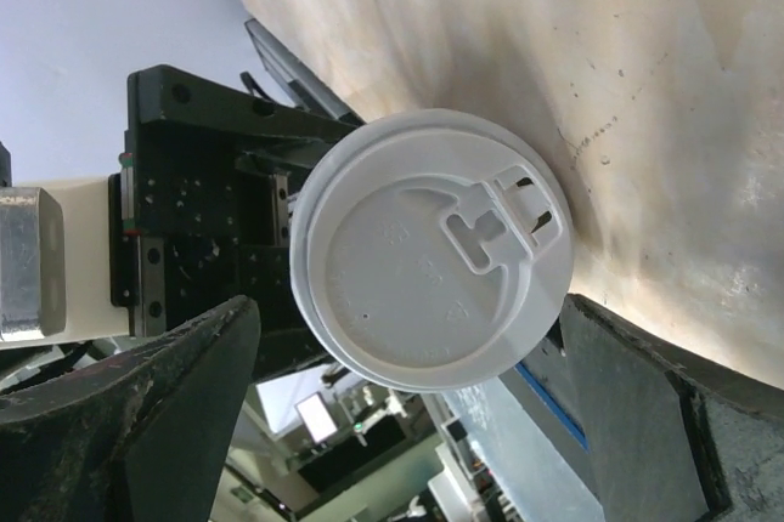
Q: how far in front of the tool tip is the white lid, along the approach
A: 19 mm.
